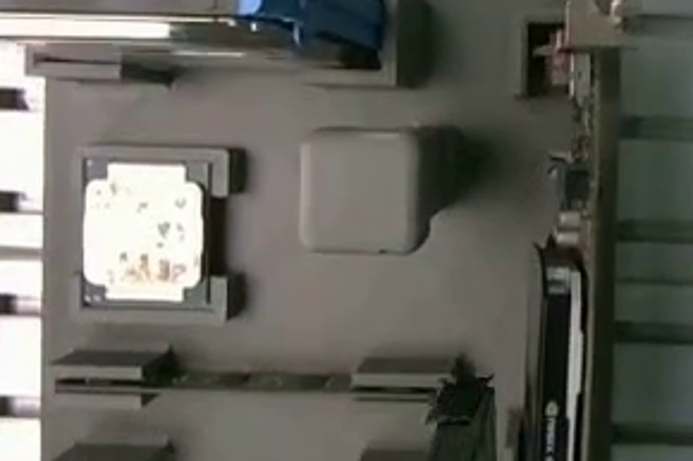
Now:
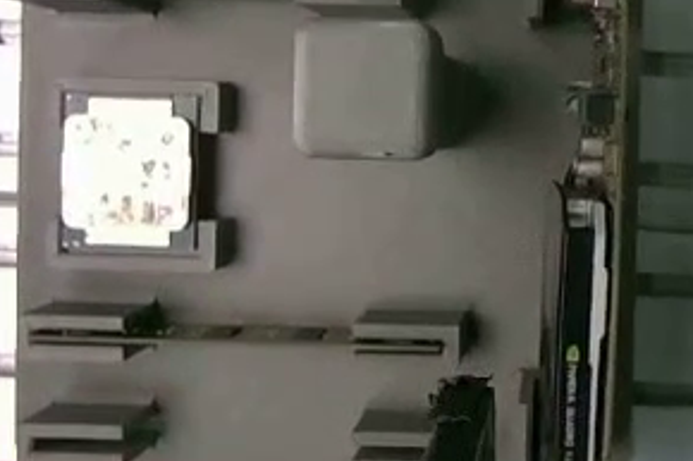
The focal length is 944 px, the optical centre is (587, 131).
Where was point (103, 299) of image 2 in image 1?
[123, 348]
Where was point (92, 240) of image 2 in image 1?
[112, 295]
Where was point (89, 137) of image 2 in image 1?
[109, 201]
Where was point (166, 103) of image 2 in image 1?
[179, 169]
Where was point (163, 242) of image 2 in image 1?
[178, 297]
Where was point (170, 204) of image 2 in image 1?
[184, 262]
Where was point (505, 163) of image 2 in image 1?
[493, 221]
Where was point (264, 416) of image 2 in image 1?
[270, 455]
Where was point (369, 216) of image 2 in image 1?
[367, 270]
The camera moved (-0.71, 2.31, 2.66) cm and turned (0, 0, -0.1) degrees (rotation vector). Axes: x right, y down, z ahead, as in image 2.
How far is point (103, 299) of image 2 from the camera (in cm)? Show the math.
In image 1: (123, 348)
Lens distortion: small
Corrected for the turn = (123, 348) rotated by (0, 0, 0.1) degrees = (123, 347)
Disparity in y = 347 - 299 = 48 px
Pixels from centre = 347 - 131 = 216 px
Depth = (focal length * move down - pixels from centre * move ahead) / disparity = (944 * 2.31 - 216 * 2.66) / 48 = (2180.64 - 574.56) / 48 = 1606.08 / 48 = 33.5 cm
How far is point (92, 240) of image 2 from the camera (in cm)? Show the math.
In image 1: (112, 295)
Lens distortion: small
Corrected for the turn = (112, 295) rotated by (0, 0, 0.1) degrees = (112, 294)
Disparity in y = 294 - 240 = 54 px
Pixels from centre = 294 - 131 = 163 px
Depth = (focal length * move down - pixels from centre * move ahead) / disparity = (944 * 2.31 - 163 * 2.66) / 54 = (2180.64 - 433.58) / 54 = 1747.06 / 54 = 32.4 cm
